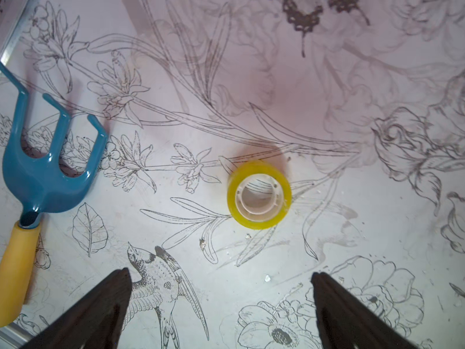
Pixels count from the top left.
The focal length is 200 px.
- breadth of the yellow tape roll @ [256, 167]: 4.8 cm
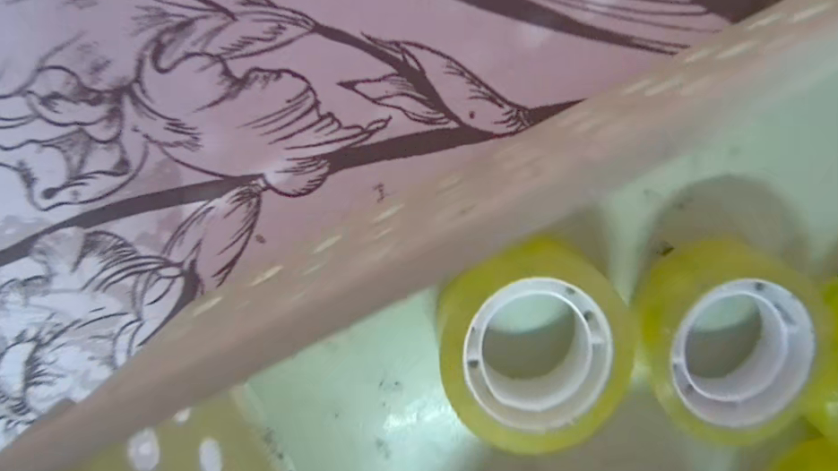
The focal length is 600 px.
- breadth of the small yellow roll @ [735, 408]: 4.4 cm
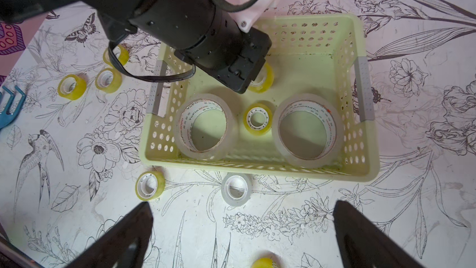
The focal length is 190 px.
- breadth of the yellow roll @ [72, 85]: 5.4 cm
